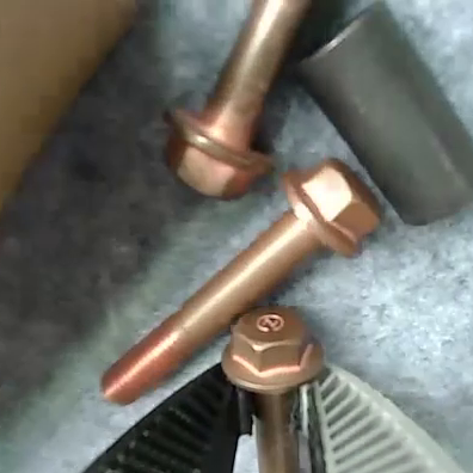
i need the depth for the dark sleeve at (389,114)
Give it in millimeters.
97mm

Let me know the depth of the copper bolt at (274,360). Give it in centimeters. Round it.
11cm

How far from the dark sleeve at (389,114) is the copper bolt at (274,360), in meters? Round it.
0.05m

